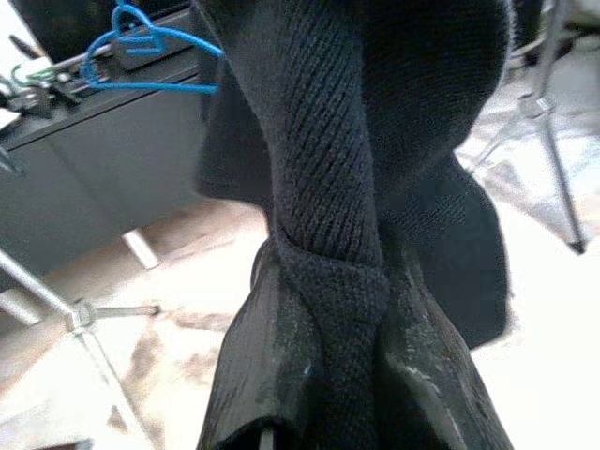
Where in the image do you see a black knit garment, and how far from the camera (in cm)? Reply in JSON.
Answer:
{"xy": [322, 178], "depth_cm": 5.9}

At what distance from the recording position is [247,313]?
63 millimetres

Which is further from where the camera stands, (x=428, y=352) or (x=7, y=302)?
(x=7, y=302)

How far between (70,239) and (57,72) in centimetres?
43.9

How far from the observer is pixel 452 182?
0.348ft

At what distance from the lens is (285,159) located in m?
0.061

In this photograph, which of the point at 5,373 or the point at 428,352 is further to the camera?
the point at 5,373

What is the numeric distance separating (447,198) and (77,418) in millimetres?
1112

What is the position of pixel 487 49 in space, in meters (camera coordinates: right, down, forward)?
(0.033, -0.031, 0.069)

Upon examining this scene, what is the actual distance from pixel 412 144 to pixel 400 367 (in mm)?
48

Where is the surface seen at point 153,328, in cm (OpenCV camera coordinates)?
(-42.1, 29.7, 105.8)

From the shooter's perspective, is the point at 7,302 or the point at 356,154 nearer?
the point at 356,154

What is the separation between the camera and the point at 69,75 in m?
0.975

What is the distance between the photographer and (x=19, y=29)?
100.4 centimetres

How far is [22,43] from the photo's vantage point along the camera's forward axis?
100.3 cm

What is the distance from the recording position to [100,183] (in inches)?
36.60

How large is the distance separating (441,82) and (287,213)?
0.040 m

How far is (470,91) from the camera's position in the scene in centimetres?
7.4
